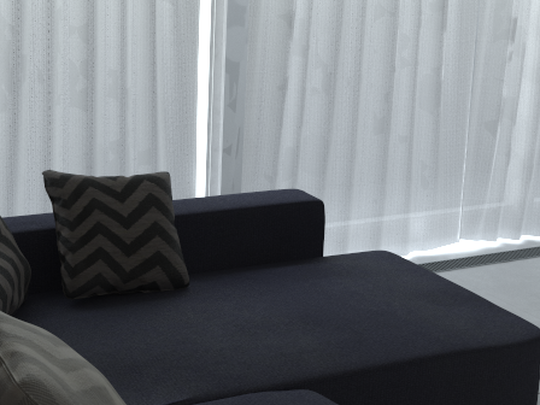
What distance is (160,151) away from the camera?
4029 mm

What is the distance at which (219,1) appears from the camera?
4082 millimetres

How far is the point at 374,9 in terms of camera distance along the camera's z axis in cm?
434

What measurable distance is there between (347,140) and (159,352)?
72.8 inches

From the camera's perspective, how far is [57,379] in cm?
183

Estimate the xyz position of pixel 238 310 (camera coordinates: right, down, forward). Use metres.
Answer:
(-0.09, 0.31, 3.08)

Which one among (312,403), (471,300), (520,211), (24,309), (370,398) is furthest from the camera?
(520,211)

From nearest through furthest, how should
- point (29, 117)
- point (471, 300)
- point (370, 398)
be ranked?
point (370, 398), point (471, 300), point (29, 117)

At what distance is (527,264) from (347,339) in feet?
6.41

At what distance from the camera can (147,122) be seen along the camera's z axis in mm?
3962

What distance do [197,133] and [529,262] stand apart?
5.23 ft

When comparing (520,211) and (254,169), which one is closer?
(254,169)

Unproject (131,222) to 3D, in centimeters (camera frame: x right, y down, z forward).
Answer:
(-41, 6, 318)

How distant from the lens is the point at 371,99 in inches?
175

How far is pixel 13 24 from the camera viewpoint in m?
3.60

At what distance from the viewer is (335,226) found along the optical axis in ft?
14.7

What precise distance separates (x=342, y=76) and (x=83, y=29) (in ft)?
3.71

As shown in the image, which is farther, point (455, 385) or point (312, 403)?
point (455, 385)

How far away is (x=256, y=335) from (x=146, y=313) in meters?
0.33

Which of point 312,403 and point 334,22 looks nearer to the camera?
point 312,403

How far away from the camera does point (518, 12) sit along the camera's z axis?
4.70m

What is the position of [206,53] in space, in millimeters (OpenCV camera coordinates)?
(-248, -584, 4147)

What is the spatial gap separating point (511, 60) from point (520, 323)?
185 cm
